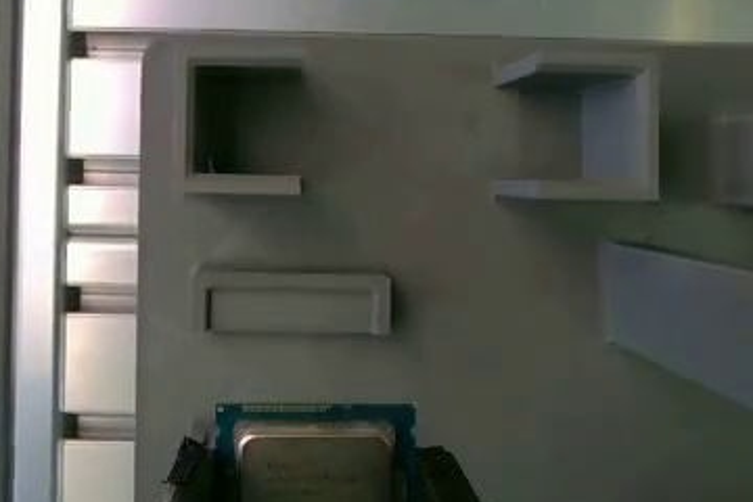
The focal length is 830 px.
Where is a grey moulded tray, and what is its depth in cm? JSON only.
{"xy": [586, 103], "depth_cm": 25.0}
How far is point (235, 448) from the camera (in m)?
0.15
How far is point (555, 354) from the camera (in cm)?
25.3
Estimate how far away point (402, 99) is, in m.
0.25
